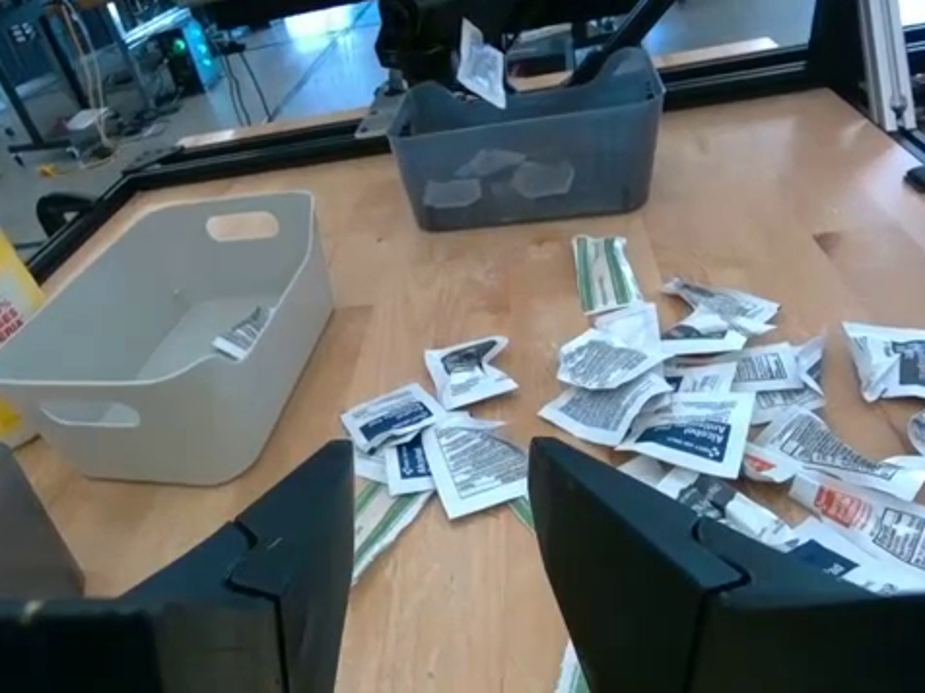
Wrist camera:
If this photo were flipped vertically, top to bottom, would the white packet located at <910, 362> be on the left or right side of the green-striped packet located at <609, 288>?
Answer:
right
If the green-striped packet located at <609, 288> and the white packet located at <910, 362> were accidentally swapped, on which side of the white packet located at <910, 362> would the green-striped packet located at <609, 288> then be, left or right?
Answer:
right
